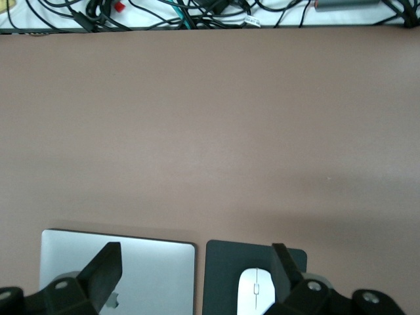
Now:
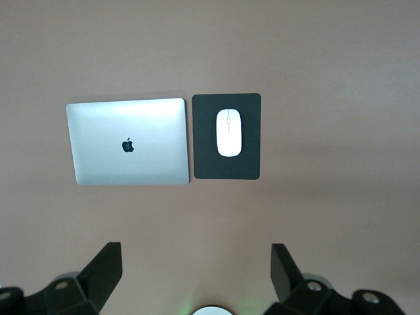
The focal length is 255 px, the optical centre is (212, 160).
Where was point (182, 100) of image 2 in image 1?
[191, 246]
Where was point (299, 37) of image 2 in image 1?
[368, 177]
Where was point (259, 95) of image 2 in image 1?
[304, 253]
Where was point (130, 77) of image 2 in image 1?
[126, 205]
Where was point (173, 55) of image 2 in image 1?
[186, 184]
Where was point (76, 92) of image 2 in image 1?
[58, 215]
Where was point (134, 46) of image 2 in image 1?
[136, 167]
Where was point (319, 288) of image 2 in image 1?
on the gripper
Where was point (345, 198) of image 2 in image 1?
out of view
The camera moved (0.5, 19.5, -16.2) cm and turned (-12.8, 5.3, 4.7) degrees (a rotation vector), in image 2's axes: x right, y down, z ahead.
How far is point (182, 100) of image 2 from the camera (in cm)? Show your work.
In image 1: (191, 246)
Lens distortion: small
With the camera's turn undone = (191, 246) rotated by (12.8, -5.3, -4.7) degrees = (173, 189)
Parallax in y = 189 − 100 = 89 px
Pixels from centre = 189 − 160 = 29 px
Depth = (focal length × move down − pixels from centre × move ahead) / parallax = (255 × 19.5 − 29 × (-16.2)) / 89 = (4972.5 − (-469.8)) / 89 = 5442.3 / 89 = 61.1 cm
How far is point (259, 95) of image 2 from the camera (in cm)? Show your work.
In image 1: (304, 253)
Lens distortion: small
With the camera's turn undone = (304, 253) rotated by (12.8, -5.3, -4.7) degrees = (279, 185)
Parallax in y = 185 − 95 = 90 px
Pixels from centre = 185 − 160 = 25 px
Depth = (focal length × move down − pixels from centre × move ahead) / parallax = (255 × 19.5 − 25 × (-16.2)) / 90 = (4972.5 − (-405)) / 90 = 5377.5 / 90 = 59.8 cm
